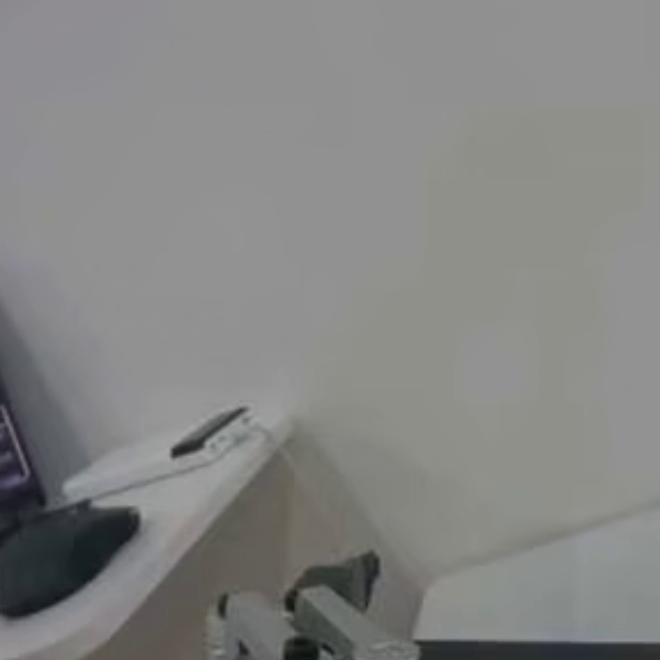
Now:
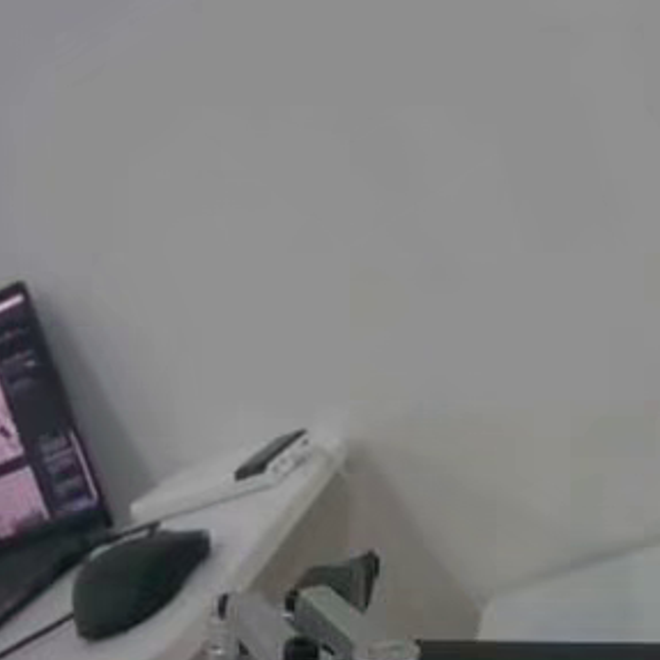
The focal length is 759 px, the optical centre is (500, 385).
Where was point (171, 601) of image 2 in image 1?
[95, 578]
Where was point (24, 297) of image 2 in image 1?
out of view
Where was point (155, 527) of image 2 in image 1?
[85, 505]
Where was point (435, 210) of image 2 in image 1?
[381, 187]
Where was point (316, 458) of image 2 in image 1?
[255, 437]
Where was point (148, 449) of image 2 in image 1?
[84, 426]
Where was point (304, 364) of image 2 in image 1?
[246, 341]
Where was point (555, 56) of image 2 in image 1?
[503, 33]
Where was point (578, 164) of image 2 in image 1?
[525, 144]
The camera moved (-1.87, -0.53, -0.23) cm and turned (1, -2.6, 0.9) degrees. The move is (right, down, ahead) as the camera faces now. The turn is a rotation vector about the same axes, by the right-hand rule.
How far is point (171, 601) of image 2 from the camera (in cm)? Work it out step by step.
Same point in image 1: (95, 578)
Lens distortion: small
Without the rotation = (95, 578) rotated by (-1, 2.6, -0.9) degrees = (140, 594)
Disparity in x = 140 - 171 = -31 px
Pixels from centre = 140 - 500 = -360 px
Depth = (focal length · move right - pixels from centre · move ahead) / disparity = (759 · (-1.87) - (-360) · (-0.23)) / (-31) = (-1419.33 - 82.8) / (-31) = -1502.13 / (-31) = 48.5 cm
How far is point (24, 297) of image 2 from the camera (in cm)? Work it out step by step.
Same point in image 1: out of view, so can't triangulate
Depth ≈ 70.3 cm
